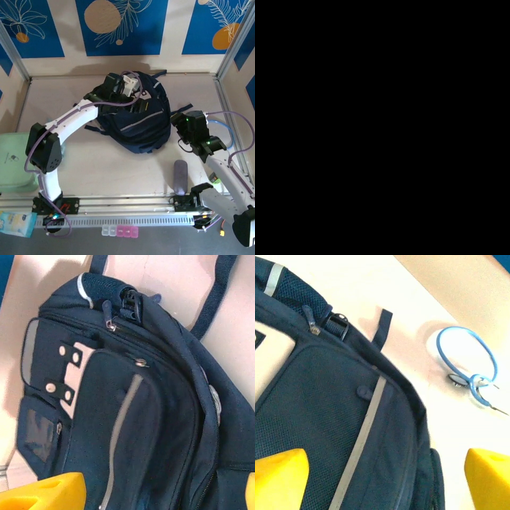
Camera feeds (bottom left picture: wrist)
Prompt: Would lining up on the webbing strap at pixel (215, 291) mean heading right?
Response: yes

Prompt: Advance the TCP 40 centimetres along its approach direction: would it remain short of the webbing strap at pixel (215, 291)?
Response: no

